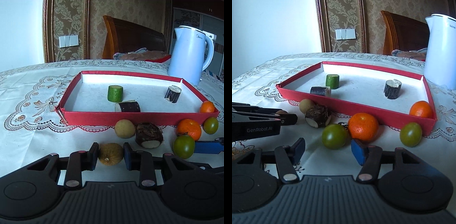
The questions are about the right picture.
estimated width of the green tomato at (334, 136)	3.4 cm
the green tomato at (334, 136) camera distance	15.3 cm
